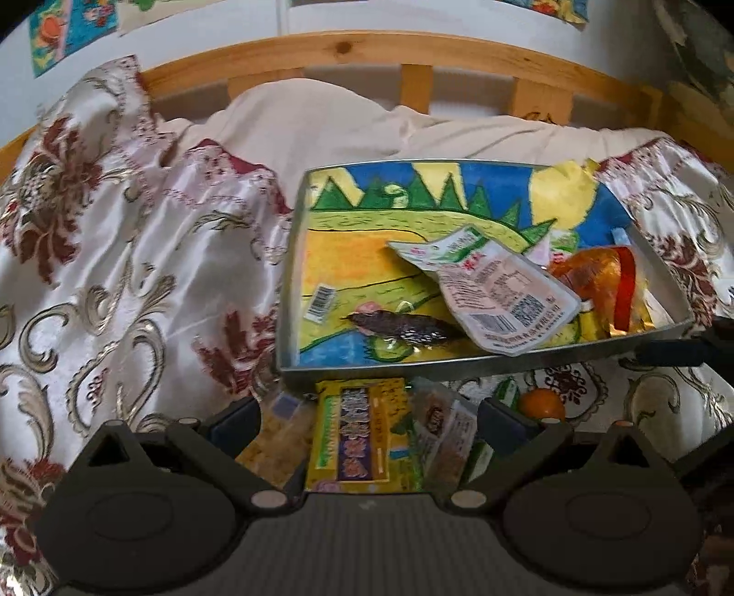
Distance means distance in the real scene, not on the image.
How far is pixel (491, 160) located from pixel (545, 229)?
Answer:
10.5 cm
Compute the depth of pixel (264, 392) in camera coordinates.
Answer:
21.8 cm
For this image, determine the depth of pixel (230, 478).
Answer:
6.5 cm
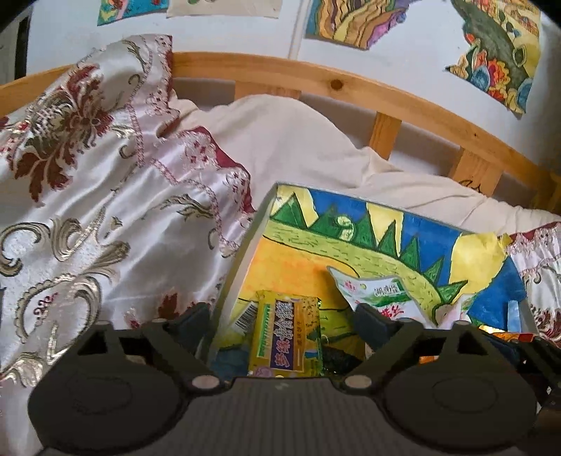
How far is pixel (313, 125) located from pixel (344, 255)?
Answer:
22.8 cm
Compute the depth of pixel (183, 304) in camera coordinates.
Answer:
21.1 cm
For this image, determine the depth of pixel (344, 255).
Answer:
29.0 cm
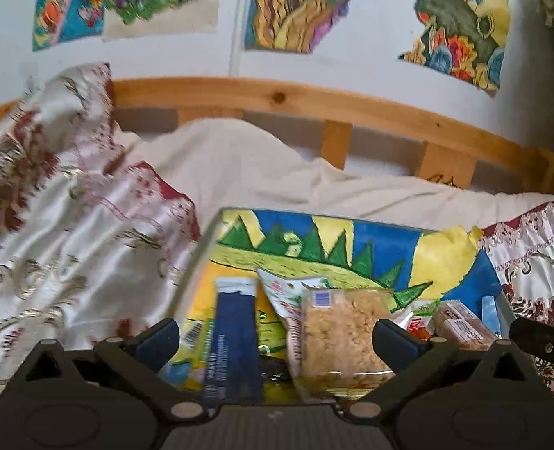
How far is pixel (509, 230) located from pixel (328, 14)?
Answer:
49.2 cm
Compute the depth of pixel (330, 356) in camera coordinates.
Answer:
20.4 cm
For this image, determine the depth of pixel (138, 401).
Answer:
5.8 cm
